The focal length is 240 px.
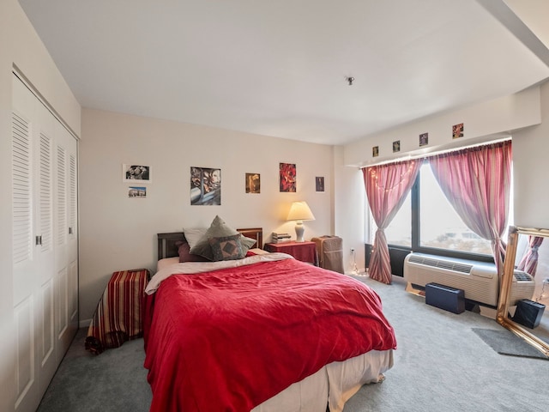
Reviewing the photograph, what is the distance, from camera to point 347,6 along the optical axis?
1446 mm

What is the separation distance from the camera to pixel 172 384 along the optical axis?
4.06 feet

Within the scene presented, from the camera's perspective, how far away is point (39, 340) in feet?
5.70

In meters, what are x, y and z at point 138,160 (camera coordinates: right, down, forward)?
(-1.78, -0.60, 3.16)

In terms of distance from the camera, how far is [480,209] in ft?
10.5

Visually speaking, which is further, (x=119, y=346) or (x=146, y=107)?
(x=146, y=107)

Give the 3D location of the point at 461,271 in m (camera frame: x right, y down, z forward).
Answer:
(2.50, 0.88, 3.22)

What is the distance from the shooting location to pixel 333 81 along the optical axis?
233 cm

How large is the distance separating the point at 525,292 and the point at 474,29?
2.74m

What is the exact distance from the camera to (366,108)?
298 cm

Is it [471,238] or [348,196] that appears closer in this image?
[471,238]

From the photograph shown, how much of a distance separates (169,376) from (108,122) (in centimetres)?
303

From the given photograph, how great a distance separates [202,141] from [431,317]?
3863mm

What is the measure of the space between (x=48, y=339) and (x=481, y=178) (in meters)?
4.95

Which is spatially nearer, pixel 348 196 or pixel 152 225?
pixel 152 225

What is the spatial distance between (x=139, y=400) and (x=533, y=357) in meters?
3.33

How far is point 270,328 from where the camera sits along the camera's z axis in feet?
4.80

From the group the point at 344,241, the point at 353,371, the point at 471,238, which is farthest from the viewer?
the point at 344,241

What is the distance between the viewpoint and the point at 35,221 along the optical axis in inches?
68.1

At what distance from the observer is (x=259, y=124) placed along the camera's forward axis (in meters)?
3.49

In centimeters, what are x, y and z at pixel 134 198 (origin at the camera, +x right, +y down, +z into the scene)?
(-182, -9, 313)

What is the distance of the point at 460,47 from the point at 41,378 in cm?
395

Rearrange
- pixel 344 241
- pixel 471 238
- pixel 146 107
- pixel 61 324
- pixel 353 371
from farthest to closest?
pixel 344 241 > pixel 471 238 > pixel 146 107 > pixel 61 324 > pixel 353 371
